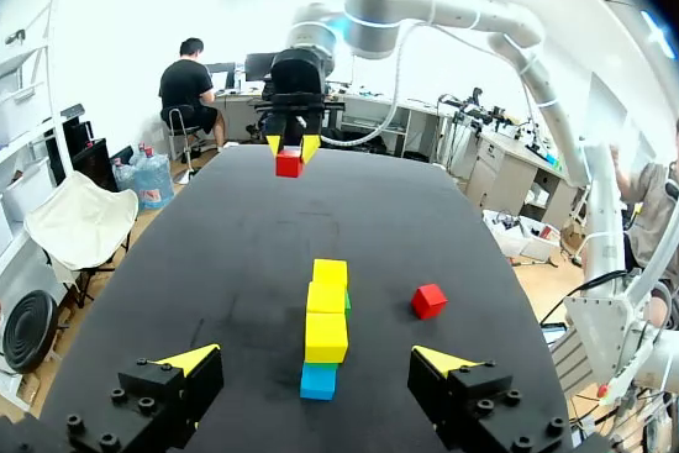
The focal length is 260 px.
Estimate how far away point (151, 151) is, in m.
1.61
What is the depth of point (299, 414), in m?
0.21
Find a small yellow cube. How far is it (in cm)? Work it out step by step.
Location: (325, 298)
Edge pixels: (308, 297), (343, 297)
Apparent size = 343 - 308 = 35 px
Physical size ≈ 3.0 cm
Depth = focal length × physical size / apparent size = 260 × 3.0 / 35 = 22.3 cm
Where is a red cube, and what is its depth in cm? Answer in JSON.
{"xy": [430, 301], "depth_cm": 28.8}
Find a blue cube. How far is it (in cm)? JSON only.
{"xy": [317, 385], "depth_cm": 20.9}
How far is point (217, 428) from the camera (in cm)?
19.3
